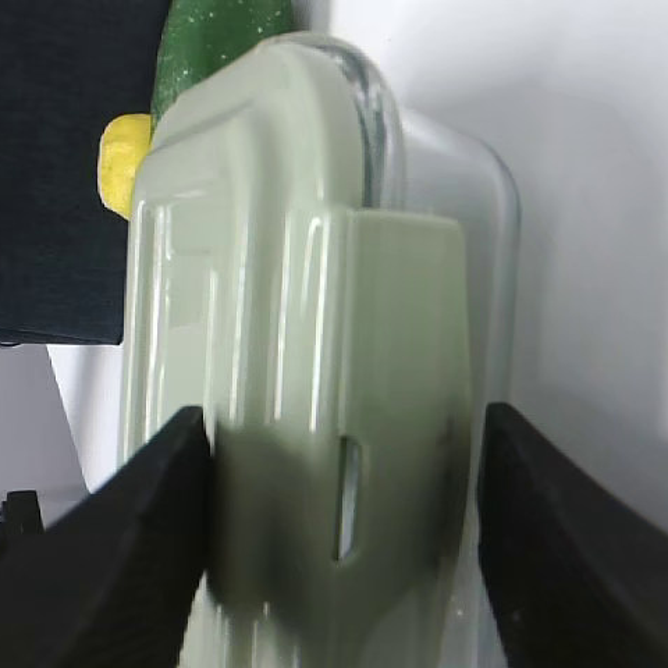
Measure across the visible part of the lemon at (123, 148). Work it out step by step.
Physical size ≈ 4.0 cm
Edge pixels: (107, 207), (133, 114)
Size in pixels = √((133 − 107)² + (207 − 114)²) = 97 px
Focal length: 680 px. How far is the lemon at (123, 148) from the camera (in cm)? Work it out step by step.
Depth = focal length × physical size ÷ size in pixels = 680 × 4.0 ÷ 97 = 28.0 cm
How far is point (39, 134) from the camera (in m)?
0.34
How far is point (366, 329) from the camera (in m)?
0.10
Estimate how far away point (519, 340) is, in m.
0.14
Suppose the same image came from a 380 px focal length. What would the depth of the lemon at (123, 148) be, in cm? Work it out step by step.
Depth = focal length × physical size ÷ size in pixels = 380 × 4.0 ÷ 97 = 15.7 cm
